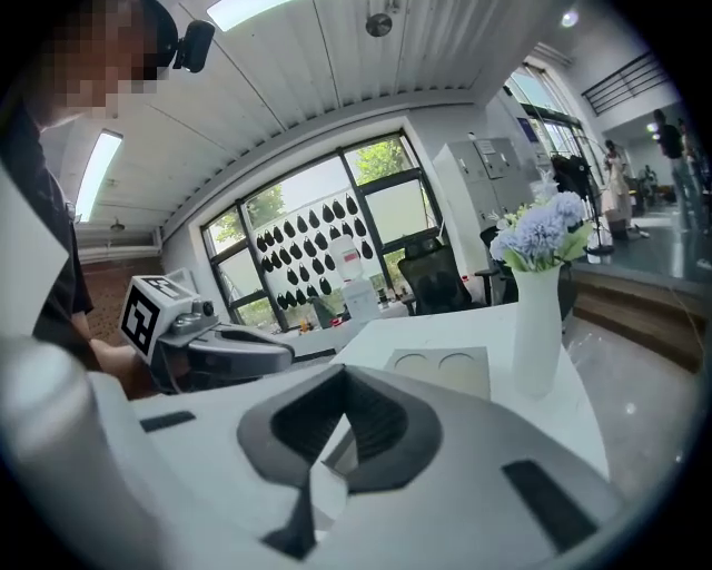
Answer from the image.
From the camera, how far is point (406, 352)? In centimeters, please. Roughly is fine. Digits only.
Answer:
43
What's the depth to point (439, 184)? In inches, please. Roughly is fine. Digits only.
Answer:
66
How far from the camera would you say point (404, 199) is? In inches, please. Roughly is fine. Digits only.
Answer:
82
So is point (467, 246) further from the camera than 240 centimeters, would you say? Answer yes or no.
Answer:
No.
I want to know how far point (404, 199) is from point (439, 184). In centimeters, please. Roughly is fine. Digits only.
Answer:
52
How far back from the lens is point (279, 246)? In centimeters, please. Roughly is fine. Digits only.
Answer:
231
